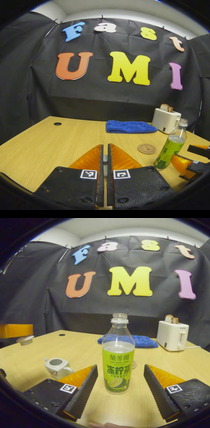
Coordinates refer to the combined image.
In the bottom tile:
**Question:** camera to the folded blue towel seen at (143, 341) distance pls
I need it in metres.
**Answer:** 0.496

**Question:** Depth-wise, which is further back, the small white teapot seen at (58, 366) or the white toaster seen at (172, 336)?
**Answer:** white toaster

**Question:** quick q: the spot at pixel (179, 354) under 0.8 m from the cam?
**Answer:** Yes

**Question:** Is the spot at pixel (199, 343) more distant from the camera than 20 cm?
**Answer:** Yes

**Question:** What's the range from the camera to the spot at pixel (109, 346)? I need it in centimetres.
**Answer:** 15.3

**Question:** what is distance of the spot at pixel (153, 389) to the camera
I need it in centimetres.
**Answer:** 7.4

